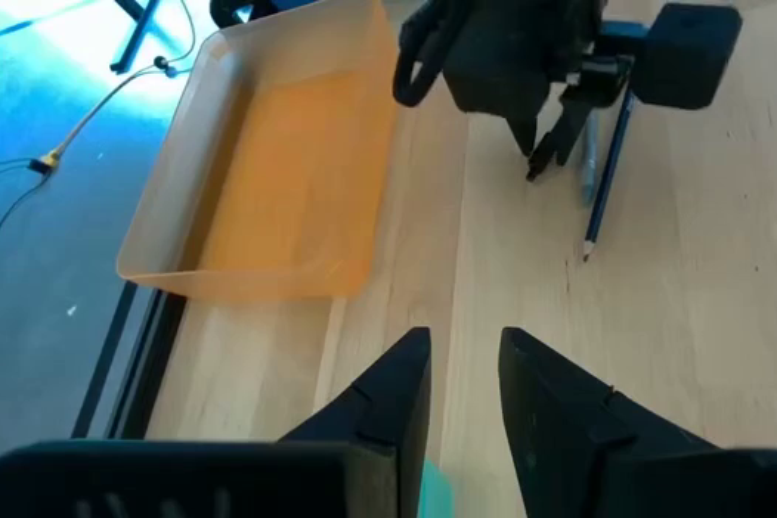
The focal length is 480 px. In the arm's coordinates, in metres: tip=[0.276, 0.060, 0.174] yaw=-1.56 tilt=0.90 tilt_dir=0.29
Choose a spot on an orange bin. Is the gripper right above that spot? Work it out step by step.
Orange bin: pixel (253, 223)
Going straight down, the gripper lands at: (556, 458)
Offset right in the picture ≈ -0.232 m
Offset up in the picture ≈ 0.205 m
Picture right, in the arm's axes = (cos(yaw), sin(yaw)) = (cos(-1.56), sin(-1.56)) = (0.011, -1.000)
Picture up, in the arm's axes = (-sin(yaw), cos(yaw)) = (1.000, 0.011)
Move = offset right * picture right + offset up * picture up = -0.232 * (0.011, -1.000) + 0.205 * (1.000, 0.011) = (0.202, 0.234) m
Target = tip + move = (0.276, 0.060) + (0.202, 0.234) = (0.478, 0.294) m
Distance to move = sqrt(0.202^2 + 0.234^2) = 0.309 m
Lined up (within 0.02 m)? 0.309 >= 0.02, so no
